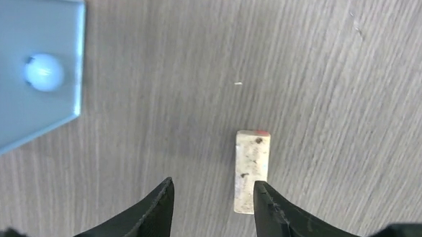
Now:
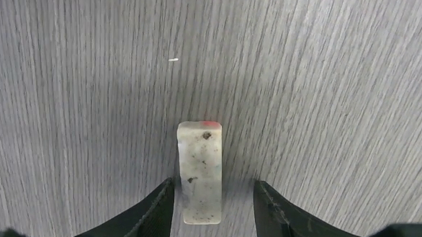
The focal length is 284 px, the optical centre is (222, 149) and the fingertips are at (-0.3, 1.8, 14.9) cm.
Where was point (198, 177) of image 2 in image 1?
[249, 173]
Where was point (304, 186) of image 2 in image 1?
[335, 191]
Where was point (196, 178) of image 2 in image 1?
[248, 174]
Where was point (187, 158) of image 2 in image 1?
[242, 157]
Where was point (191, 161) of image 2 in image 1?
[245, 160]
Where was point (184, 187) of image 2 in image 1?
[237, 181]
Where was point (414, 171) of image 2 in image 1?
out of view
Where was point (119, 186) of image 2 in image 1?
[185, 179]
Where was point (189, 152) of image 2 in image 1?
[244, 152]
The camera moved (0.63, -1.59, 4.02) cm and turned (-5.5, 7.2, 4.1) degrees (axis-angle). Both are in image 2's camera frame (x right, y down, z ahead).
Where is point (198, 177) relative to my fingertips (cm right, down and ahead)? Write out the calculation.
Same point in image 1: (249, 173)
Lens distortion: small
Corrected for the turn = (249, 173) rotated by (5.5, -7.2, -4.1) degrees = (214, 145)
Disparity in y = 145 - 177 = -32 px
Pixels from centre = 145 - 149 = -4 px
Depth = (focal length * move down - pixels from centre * move ahead) / disparity = (284 * (-1.59) - (-4) * 4.02) / (-32) = (-451.56 - (-16.08)) / (-32) = -435.48 / (-32) = 13.6 cm
Right of the camera = (x - centre x) * depth / focal length = (198 - 222) * 13.6 / 284 = -1.1 cm
Down from the camera = (y - centre y) * depth / focal length = (177 - 149) * 13.6 / 284 = 1.3 cm
From the fingertips = (right, down, depth) - fingertips = (-1.1, 1.3, 13.6) - (-0.3, 1.8, 14.9) = (-0.8, -0.5, -1.3) cm
Would closing now pinch that exact spot? maybe
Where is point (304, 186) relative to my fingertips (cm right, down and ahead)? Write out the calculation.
Same point in image 1: (335, 191)
Lens distortion: small
Corrected for the turn = (335, 191) rotated by (5.5, -7.2, -4.1) degrees = (296, 156)
Disparity in y = 156 - 186 = -30 px
Pixels from centre = 156 - 149 = 7 px
Depth = (focal length * move down - pixels from centre * move ahead) / disparity = (284 * (-1.59) - 7 * 4.02) / (-30) = (-451.56 - 28.14) / (-30) = -479.7 / (-30) = 16.0 cm
Right of the camera = (x - centre x) * depth / focal length = (304 - 222) * 16.0 / 284 = 4.6 cm
Down from the camera = (y - centre y) * depth / focal length = (186 - 149) * 16.0 / 284 = 2.1 cm
From the fingertips = (right, down, depth) - fingertips = (4.6, 2.1, 16.0) - (-0.3, 1.8, 14.9) = (4.9, 0.3, 1.1) cm
Would closing now pinch that exact spot? no
